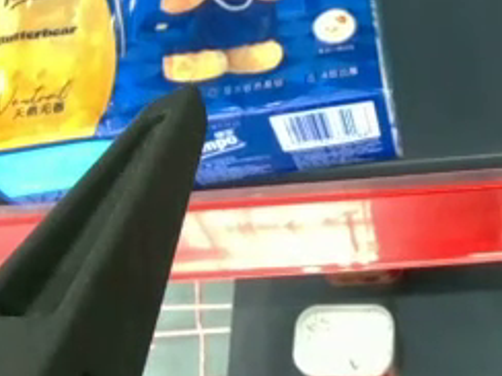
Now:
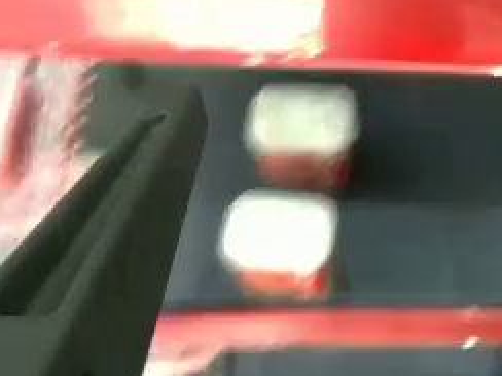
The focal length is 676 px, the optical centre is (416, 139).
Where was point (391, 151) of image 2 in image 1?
hidden
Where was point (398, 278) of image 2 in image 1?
[458, 367]
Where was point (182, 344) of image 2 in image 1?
out of view
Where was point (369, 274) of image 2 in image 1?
[433, 373]
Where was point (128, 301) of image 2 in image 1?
on the gripper
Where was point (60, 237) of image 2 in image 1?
on the gripper
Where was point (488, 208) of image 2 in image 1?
out of view
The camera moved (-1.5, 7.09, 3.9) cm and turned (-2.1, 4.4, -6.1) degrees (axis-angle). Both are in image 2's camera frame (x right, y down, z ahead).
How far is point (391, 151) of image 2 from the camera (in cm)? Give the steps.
Same point in image 1: hidden, so can't triangulate
Depth: about 69.3 cm
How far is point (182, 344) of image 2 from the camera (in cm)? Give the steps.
Same point in image 1: out of view, so can't triangulate
Depth: about 61.6 cm
